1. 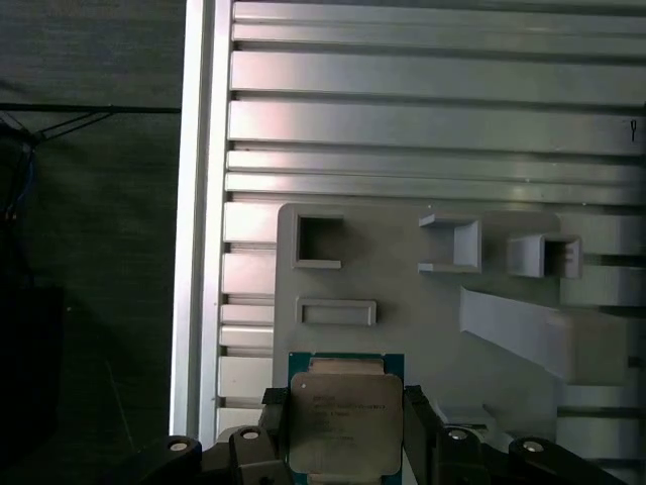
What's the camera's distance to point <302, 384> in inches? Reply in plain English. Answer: Judging by eye, point <302, 384> is 6 inches from the camera.
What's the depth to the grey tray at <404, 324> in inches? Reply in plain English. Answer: The grey tray at <404, 324> sits 12 inches from the camera.
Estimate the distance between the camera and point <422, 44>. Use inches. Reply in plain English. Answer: Measured from the camera, point <422, 44> is 12 inches away.
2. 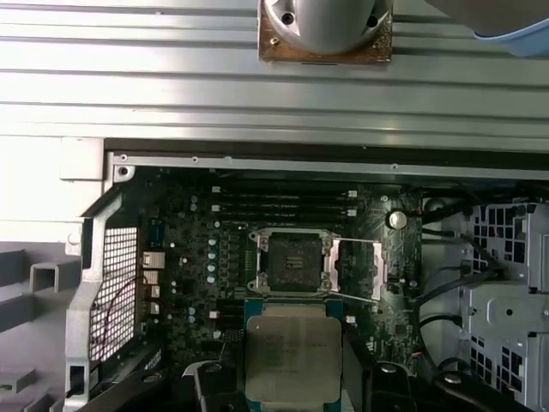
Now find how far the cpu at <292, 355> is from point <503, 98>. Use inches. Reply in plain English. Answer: Between point <503, 98> and the cpu at <292, 355>, the distance is 17 inches.
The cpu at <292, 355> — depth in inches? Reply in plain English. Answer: The cpu at <292, 355> is at a depth of 6 inches.
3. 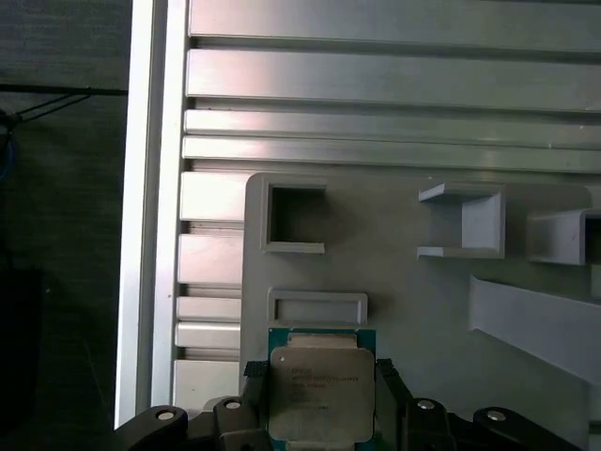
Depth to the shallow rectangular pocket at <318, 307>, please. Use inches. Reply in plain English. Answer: The shallow rectangular pocket at <318, 307> is at a depth of 9 inches.
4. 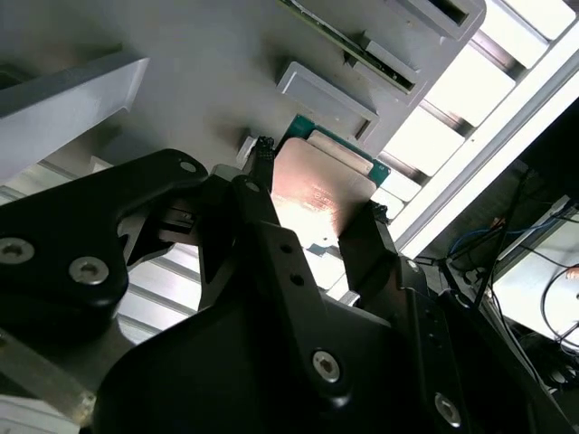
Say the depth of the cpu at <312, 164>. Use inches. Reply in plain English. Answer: From where the picture was taken, the cpu at <312, 164> is about 5 inches away.
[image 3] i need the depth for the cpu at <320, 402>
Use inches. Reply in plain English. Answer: The estimated depth of the cpu at <320, 402> from the camera is 6 inches.
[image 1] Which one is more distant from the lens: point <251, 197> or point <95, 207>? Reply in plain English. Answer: Given point <251, 197> and point <95, 207>, the farther one from the lens is point <95, 207>.
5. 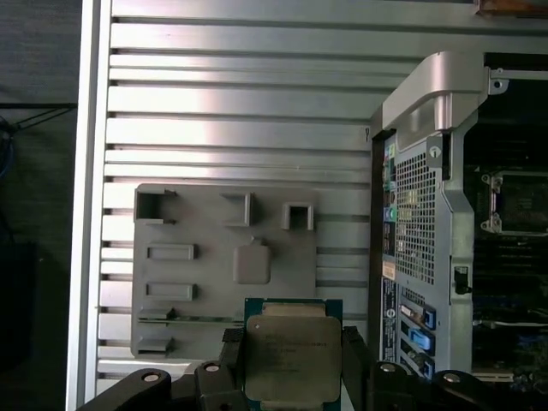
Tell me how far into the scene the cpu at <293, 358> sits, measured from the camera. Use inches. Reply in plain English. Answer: Along the camera's viewing axis, the cpu at <293, 358> is 6 inches out.
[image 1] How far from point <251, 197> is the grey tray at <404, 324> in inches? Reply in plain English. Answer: Between the grey tray at <404, 324> and point <251, 197>, the distance is 6 inches.
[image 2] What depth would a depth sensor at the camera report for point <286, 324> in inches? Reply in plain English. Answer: Point <286, 324> sits 6 inches from the camera.
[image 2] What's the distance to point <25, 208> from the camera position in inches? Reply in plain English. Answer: In camera coordinates, point <25, 208> has a depth of 16 inches.
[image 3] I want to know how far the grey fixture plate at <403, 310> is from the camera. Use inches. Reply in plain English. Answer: Judging by eye, the grey fixture plate at <403, 310> is 9 inches from the camera.
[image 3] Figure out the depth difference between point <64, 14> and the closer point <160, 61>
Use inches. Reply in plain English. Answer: The camera's distance to point <64, 14> is greater than its distance to point <160, 61> by 34 inches.
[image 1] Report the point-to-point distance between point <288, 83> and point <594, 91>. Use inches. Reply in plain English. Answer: Measured in 3D, the distance from point <288, 83> to point <594, 91> is 10 inches.
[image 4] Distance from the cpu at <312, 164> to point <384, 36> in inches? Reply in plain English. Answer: Taking depth into account, point <384, 36> and the cpu at <312, 164> are 4 inches apart.
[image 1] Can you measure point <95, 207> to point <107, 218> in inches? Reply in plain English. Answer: Point <95, 207> and point <107, 218> sit about 2 inches from each other.
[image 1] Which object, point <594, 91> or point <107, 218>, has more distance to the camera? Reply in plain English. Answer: Of point <594, 91> and point <107, 218>, the one farther from the camera is point <107, 218>.
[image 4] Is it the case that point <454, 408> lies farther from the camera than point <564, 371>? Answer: no
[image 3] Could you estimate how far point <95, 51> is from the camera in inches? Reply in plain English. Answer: Point <95, 51> sits 44 inches from the camera.
